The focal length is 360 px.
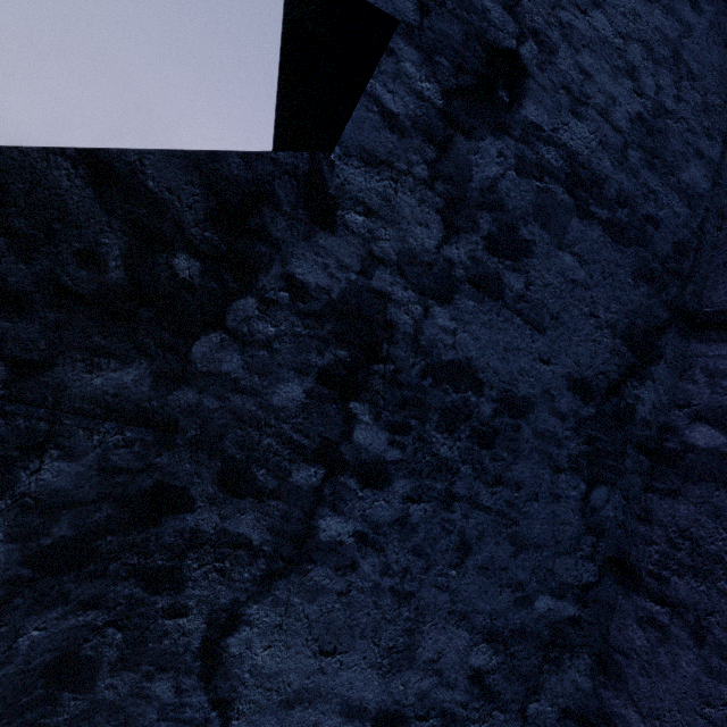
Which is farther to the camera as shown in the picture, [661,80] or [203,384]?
[661,80]

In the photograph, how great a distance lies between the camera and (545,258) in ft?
6.41

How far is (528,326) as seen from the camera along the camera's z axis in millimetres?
1907

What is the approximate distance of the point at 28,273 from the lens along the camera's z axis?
94 centimetres

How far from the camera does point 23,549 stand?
1.08 meters

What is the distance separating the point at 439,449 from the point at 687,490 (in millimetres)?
1418

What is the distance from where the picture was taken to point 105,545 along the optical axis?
126 centimetres

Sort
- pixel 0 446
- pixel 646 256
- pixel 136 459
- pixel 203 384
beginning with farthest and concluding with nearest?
pixel 646 256, pixel 203 384, pixel 136 459, pixel 0 446

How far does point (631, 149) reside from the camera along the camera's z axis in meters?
2.17

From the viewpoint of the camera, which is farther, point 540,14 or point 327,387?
point 540,14

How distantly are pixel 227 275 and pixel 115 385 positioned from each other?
0.53m

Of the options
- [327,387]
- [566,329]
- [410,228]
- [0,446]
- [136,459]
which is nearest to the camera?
[0,446]

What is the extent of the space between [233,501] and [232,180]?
1192mm

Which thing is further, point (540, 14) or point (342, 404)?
point (540, 14)

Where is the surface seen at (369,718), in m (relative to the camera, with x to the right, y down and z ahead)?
(0.03, 1.55, 1.59)

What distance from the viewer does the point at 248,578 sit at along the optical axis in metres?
1.45

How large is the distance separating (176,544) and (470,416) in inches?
53.9

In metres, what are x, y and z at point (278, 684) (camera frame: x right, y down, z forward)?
(-0.34, 1.30, 1.48)

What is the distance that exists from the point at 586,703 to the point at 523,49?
3.49m

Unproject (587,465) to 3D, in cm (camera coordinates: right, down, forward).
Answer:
(123, 56, 199)

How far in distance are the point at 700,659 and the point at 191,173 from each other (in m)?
2.85

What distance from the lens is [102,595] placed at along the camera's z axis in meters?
1.30

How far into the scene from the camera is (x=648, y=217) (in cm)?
220
